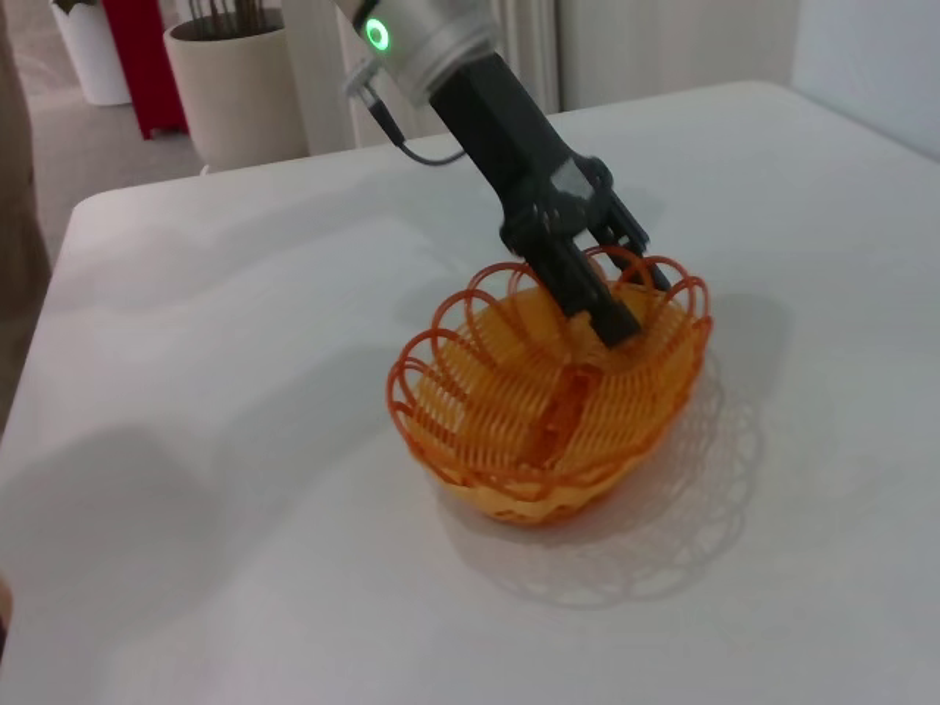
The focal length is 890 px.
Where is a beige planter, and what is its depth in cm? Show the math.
Pixel: (237, 87)
Edges: (183, 101), (292, 79)
Span in the image = sqrt((292 - 183)^2 + (101 - 79)^2) = 111 px
Real span: about 23.2 cm
Depth = focal length * real span / span in the image = 890 * 23.2 / 111 = 186.0 cm
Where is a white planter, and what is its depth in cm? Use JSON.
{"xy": [85, 30], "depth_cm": 242.5}
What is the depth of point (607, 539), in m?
0.33
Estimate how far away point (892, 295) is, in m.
0.46
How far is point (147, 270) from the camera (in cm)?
57.8
